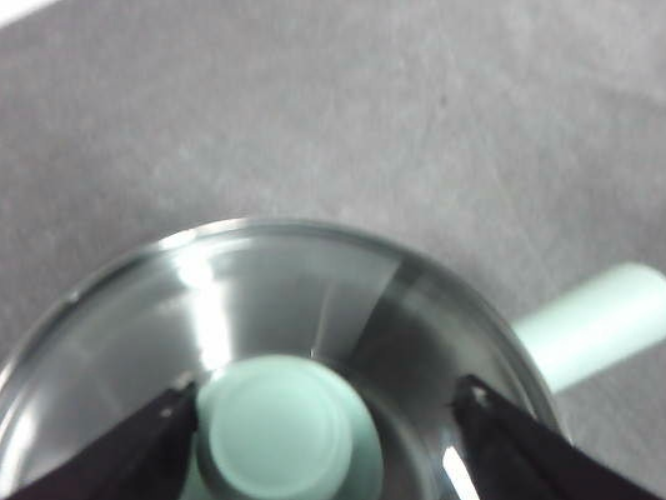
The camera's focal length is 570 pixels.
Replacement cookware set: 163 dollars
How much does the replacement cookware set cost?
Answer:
The replacement cookware set costs 163 dollars.
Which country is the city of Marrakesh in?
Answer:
Morocco
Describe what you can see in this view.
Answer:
A round, shiny metal piece of cookware with a pale green knob in the middle sits on a grey surface. A pale green handle sticks out to the right, and two blurry dark gripper fingers show at the bottom of the view.
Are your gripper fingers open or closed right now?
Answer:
Open, with a gap between them.
camera-to-spot at pixel x=424, y=108 minus camera-to-green knob at pixel x=280, y=441? (in millimetres) Answer in JSON.
Answer:
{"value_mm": 308}
What is the direct line distance between the spot at pixel x=126, y=126 and the green knob at pixel x=280, y=441? (in millimetres) Answer in JSON.
Answer:
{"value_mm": 331}
How far is the spot at pixel x=124, y=154 from where the picture was taken? (in millimetres) Answer in JSON.
Answer:
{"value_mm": 377}
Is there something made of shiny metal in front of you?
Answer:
Yes, there is a shiny, round metal object in front of you.
